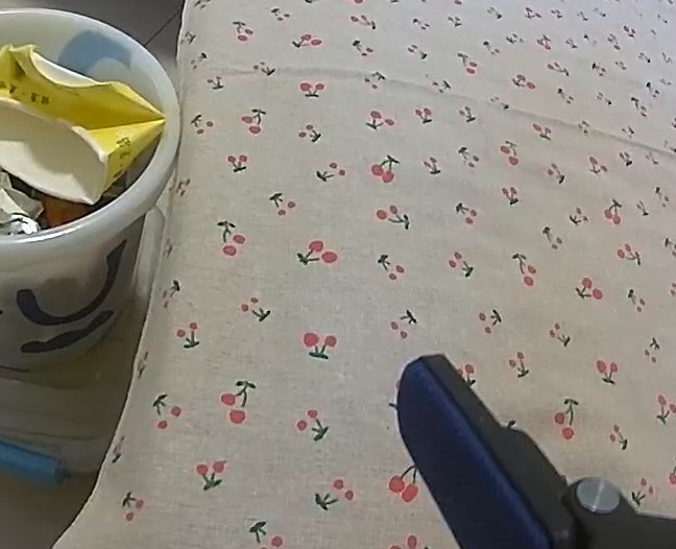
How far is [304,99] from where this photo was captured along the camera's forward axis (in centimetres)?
34.6

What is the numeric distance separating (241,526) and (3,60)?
279 millimetres

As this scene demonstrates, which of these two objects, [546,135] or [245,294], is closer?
[245,294]

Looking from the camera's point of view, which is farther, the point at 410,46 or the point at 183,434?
the point at 410,46

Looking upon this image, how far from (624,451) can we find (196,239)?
0.750 feet

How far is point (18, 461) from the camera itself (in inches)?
14.63

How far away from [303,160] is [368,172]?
3.4 centimetres

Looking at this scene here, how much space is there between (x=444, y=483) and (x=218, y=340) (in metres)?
0.177

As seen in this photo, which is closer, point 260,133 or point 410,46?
point 260,133

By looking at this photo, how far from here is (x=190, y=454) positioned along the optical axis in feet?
0.768

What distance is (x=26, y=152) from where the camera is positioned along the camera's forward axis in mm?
325

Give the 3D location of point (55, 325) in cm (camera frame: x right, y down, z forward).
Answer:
(-16.7, 3.3, 35.9)

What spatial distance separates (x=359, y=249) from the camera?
298 mm

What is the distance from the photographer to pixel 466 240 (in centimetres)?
31.9

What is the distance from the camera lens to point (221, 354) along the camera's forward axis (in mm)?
259

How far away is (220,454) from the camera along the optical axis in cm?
23.6

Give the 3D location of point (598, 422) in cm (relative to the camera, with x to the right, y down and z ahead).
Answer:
(12.7, 7.0, 28.1)

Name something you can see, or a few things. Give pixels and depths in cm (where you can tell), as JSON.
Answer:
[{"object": "cherry-print cloth", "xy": [504, 217], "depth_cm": 33.4}, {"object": "yellow wrapper", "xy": [71, 102], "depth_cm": 31.3}, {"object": "white trash bin", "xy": [14, 248], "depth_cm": 26.2}, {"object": "clear plastic box", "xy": [3, 415]}]
